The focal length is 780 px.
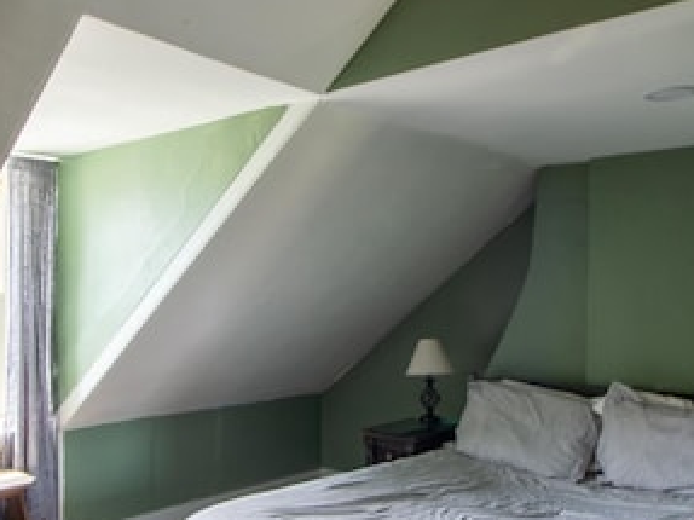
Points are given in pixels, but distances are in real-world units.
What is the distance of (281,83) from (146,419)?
7.82 ft

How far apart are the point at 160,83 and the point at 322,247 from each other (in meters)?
1.27

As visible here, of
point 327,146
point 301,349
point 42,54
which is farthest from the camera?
point 301,349

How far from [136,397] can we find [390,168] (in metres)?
1.81

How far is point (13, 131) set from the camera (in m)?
2.32

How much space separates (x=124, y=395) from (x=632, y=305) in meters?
2.59

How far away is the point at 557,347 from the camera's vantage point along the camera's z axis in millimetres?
4271

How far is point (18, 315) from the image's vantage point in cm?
367

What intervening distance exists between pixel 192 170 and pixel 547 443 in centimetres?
201

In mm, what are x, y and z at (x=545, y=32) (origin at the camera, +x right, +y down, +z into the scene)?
(557, -637, 2339)

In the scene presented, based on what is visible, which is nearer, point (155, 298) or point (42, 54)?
point (42, 54)

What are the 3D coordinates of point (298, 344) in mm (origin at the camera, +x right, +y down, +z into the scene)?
(-291, 506, 4537)

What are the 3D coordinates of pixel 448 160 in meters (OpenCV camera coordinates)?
(0.47, -0.45, 3.77)

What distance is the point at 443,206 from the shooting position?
4.12 metres

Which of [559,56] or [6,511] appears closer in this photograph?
[559,56]

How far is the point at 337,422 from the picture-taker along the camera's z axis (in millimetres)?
5326

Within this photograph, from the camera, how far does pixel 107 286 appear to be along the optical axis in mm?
3645

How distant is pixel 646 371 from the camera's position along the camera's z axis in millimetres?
3815

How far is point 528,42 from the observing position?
7.86 feet

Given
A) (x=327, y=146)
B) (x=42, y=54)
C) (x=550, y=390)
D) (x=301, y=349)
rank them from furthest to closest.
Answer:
(x=301, y=349), (x=550, y=390), (x=327, y=146), (x=42, y=54)

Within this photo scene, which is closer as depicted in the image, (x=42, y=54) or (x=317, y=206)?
(x=42, y=54)

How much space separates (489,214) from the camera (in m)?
4.52

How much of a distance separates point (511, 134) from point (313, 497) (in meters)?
1.80
